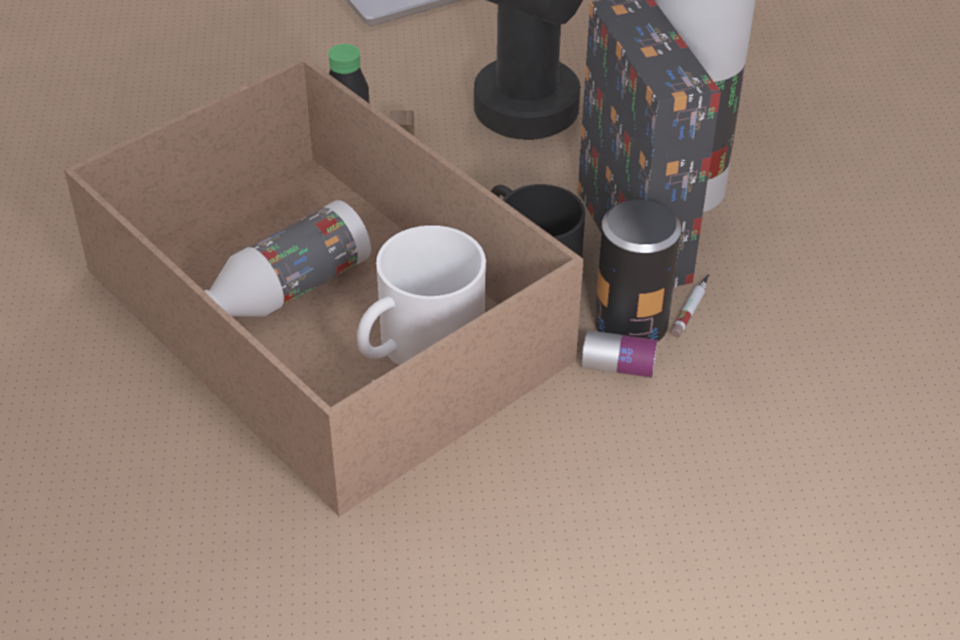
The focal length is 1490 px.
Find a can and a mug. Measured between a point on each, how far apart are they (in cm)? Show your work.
Can: at (637, 269), depth ≈ 124.1 cm
Mug: at (424, 274), depth ≈ 132.3 cm
Gap across the image ≈ 18.0 cm
Depth gap = 132.3 - 124.1 = 8.2 cm
Distance = √(gap across the image² + depth gap²) = √(18.0² + 8.2²) = 19.8 cm
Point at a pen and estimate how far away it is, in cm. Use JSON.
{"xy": [689, 308], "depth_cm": 133.5}
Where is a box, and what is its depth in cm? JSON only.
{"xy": [646, 120], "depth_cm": 124.2}
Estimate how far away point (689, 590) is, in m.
1.13
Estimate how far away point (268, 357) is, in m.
1.14
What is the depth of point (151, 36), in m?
1.66
